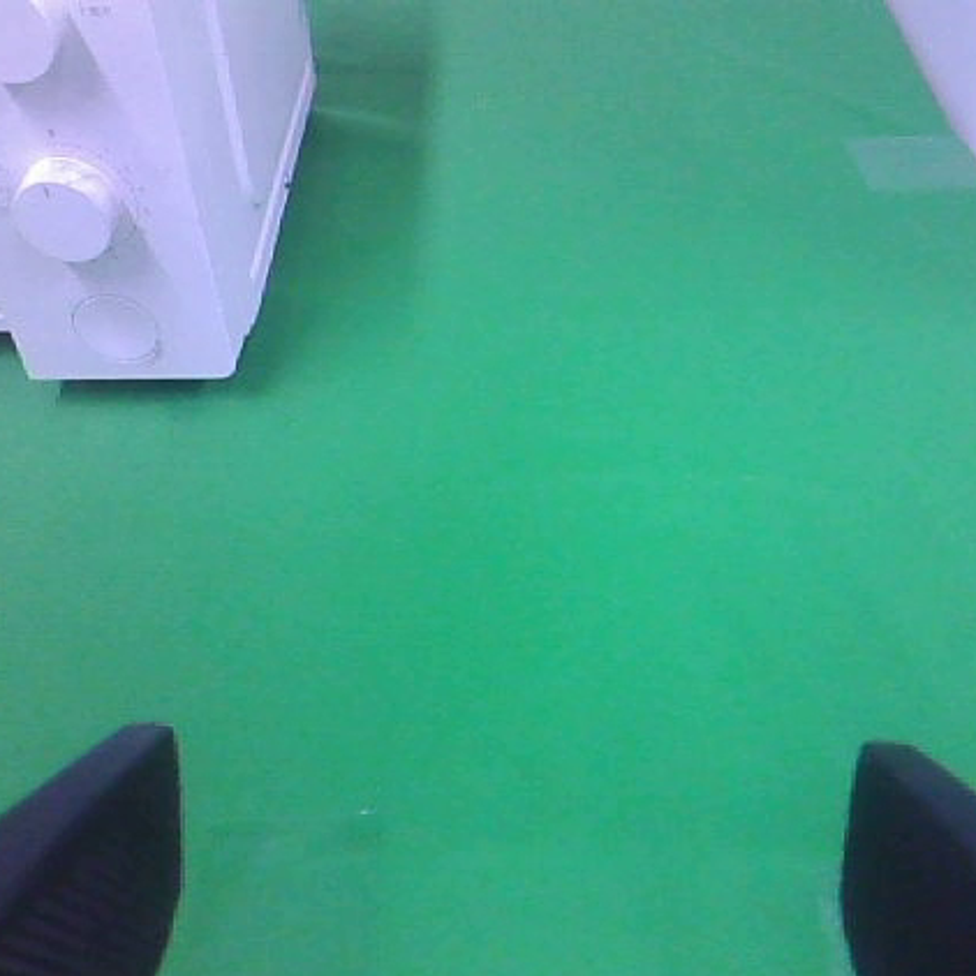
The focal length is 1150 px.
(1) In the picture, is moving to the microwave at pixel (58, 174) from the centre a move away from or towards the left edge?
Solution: Towards.
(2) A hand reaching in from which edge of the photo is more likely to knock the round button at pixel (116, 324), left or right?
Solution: Left.
